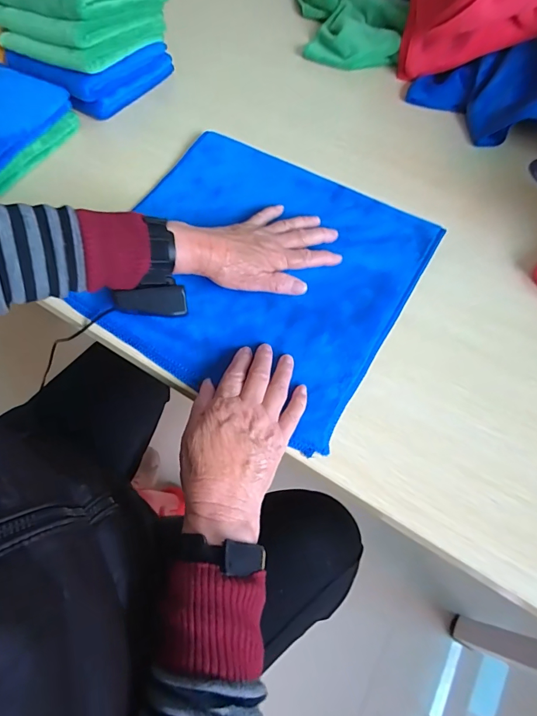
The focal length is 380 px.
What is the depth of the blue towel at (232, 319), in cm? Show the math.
Endpoints: (134, 207), (383, 341)
True size ≈ 31.8 cm
Size in pixels = √((383 - 134)² + (341 - 207)²) = 283 px
Distance from the camera = focal length × true size / size in pixels = 380 × 31.8 / 283 = 42.7 cm
